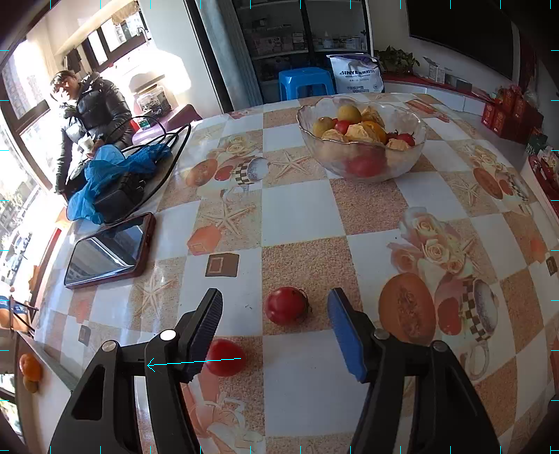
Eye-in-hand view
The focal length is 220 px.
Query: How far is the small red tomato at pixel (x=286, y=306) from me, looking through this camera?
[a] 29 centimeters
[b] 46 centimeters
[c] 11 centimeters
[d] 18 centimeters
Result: [c] 11 centimeters
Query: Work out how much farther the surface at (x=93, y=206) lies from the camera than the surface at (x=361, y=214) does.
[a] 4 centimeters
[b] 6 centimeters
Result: [a] 4 centimeters
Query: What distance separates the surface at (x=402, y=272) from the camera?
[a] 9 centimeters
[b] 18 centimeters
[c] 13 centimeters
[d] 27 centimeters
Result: [c] 13 centimeters
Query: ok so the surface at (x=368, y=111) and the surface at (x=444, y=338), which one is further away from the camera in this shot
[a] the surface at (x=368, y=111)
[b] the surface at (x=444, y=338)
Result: [a] the surface at (x=368, y=111)
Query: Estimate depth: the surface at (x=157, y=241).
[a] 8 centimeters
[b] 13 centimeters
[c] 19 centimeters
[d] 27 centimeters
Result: [c] 19 centimeters
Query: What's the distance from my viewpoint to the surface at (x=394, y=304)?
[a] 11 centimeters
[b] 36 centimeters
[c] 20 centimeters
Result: [a] 11 centimeters
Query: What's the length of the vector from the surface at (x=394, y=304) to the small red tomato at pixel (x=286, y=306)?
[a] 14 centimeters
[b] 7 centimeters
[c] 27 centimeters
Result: [b] 7 centimeters
